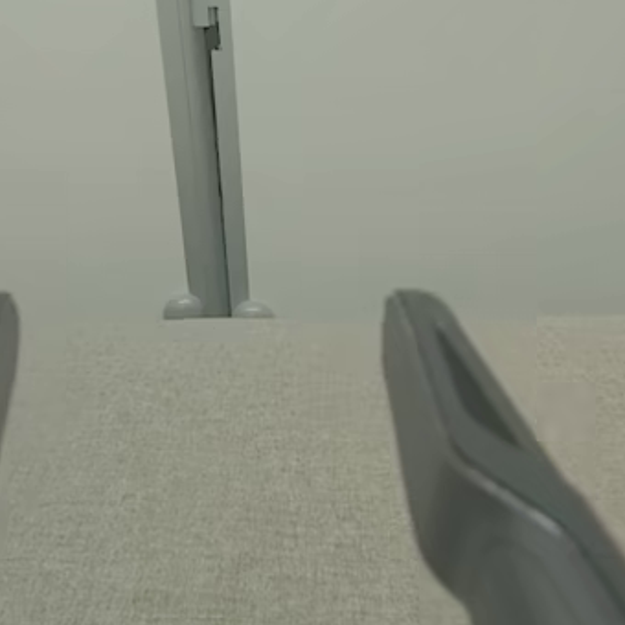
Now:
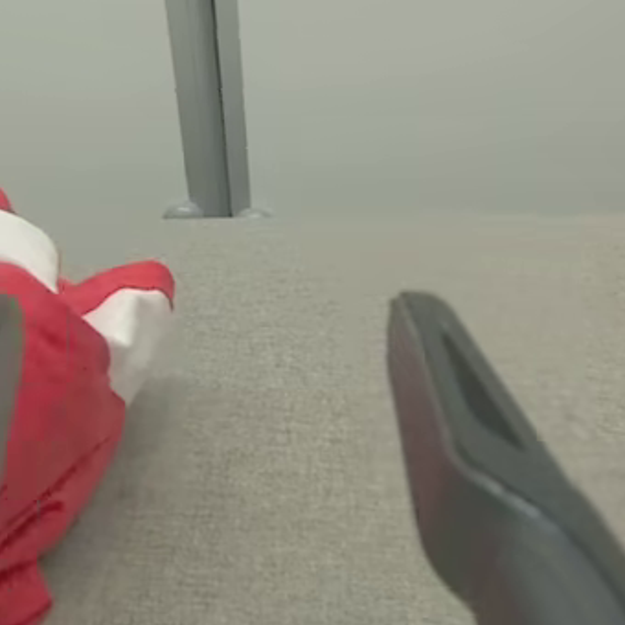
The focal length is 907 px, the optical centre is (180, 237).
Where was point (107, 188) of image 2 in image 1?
[109, 282]
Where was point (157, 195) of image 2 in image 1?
[159, 289]
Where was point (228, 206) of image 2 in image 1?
[230, 307]
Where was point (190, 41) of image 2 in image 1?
[191, 142]
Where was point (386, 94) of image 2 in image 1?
[380, 194]
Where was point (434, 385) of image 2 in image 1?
on the gripper
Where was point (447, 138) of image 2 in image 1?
[439, 236]
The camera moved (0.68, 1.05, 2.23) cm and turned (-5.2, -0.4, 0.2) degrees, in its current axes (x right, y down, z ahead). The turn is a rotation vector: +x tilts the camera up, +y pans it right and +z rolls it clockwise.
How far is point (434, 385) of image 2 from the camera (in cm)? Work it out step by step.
Match in image 1: it moves with the camera, so can't triangulate
Depth ≈ 8.8 cm
